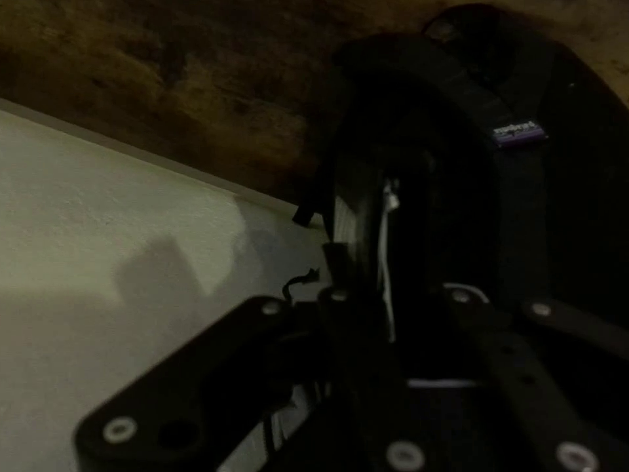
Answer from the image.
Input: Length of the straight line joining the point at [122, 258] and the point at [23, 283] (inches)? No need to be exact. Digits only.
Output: 3
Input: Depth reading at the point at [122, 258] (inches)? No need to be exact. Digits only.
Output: 17
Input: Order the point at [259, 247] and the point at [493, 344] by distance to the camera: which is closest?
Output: point at [493, 344]
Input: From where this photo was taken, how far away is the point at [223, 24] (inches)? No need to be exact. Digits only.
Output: 19
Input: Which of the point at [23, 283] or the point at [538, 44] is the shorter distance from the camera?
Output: point at [23, 283]
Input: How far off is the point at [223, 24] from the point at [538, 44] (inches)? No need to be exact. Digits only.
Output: 12
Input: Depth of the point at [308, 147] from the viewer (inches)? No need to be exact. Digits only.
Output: 21
